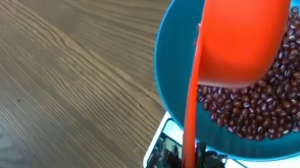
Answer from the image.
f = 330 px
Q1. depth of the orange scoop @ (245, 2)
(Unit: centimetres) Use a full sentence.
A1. Along the camera's viewing axis, the orange scoop @ (245, 2) is 9.8 cm out.

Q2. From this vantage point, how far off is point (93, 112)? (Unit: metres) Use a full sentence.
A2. From the lens, point (93, 112) is about 0.426 m away.

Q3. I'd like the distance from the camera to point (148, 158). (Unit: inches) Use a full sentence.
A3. Relative to the camera, point (148, 158) sits at a depth of 13.9 in.

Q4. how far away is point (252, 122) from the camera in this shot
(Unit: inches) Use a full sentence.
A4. The estimated depth of point (252, 122) from the camera is 10.4 in.

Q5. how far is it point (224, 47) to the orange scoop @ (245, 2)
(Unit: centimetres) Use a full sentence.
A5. A string stretched from point (224, 47) to the orange scoop @ (245, 2) would measure 1.6 cm.

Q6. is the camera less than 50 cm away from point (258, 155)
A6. Yep

